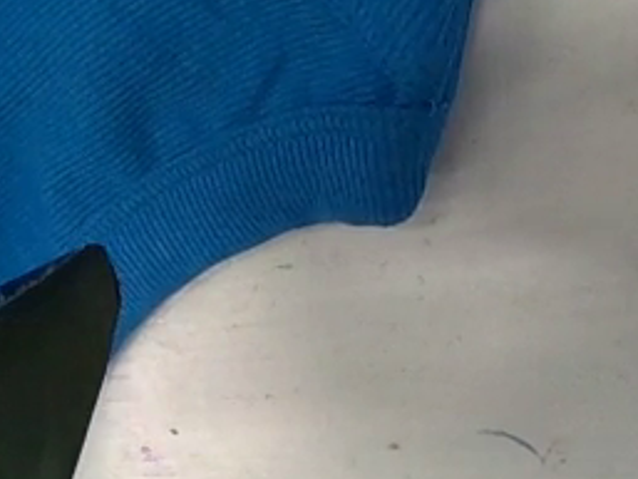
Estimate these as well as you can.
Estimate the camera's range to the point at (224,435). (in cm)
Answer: approximately 22.6 cm
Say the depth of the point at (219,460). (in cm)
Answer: approximately 22.9 cm
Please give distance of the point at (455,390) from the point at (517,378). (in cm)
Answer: approximately 1.4 cm
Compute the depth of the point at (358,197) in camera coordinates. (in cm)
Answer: approximately 17.5 cm
